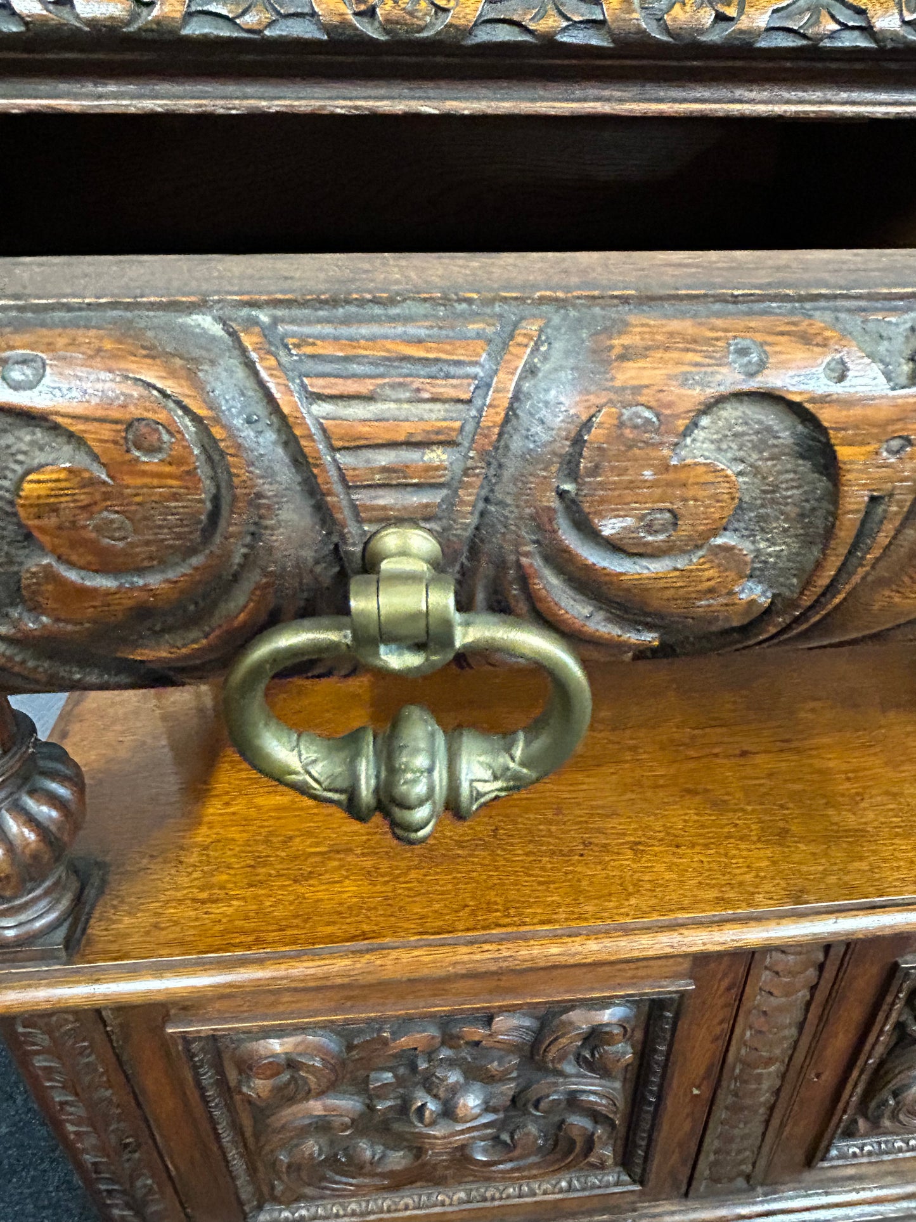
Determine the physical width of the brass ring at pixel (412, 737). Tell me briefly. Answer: The physical width of the brass ring at pixel (412, 737) comes out to 3.3in.
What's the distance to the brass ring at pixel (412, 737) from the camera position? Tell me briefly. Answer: The distance from the camera to the brass ring at pixel (412, 737) is 11.6in.
